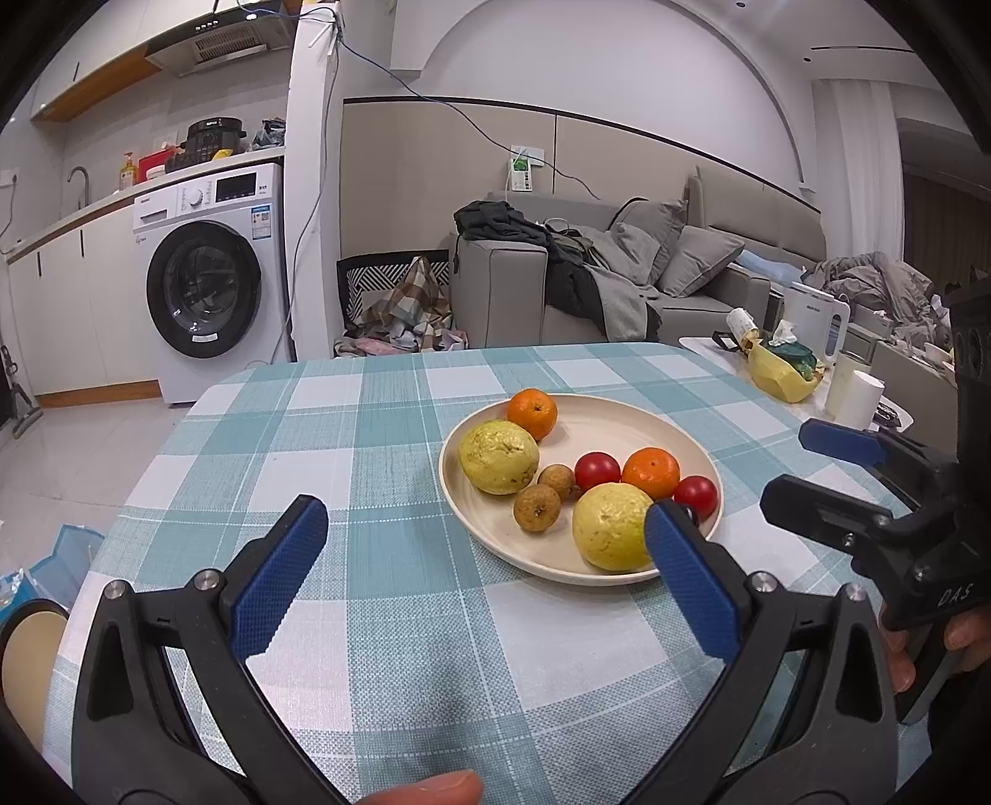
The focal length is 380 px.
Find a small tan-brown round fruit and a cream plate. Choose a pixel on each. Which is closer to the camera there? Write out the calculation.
Small tan-brown round fruit: pixel (538, 504), depth ≈ 21.0 cm
Cream plate: pixel (589, 423), depth ≈ 32.6 cm
Depths: 21.0 < 32.6
Closer to the camera: small tan-brown round fruit
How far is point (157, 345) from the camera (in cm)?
103.0
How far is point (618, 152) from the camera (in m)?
1.693
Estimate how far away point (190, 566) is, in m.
0.164
